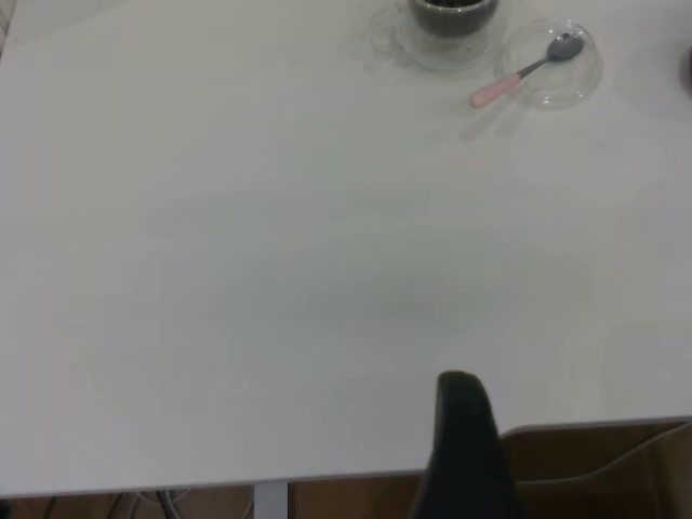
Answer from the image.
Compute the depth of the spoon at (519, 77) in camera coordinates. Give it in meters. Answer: 0.58m
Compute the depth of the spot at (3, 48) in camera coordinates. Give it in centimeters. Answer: 65cm
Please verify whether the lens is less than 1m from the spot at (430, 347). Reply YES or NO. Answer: YES
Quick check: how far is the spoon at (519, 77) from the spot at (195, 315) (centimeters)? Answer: 34cm
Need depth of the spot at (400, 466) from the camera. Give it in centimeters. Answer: 9cm
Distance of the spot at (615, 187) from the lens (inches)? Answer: 21in
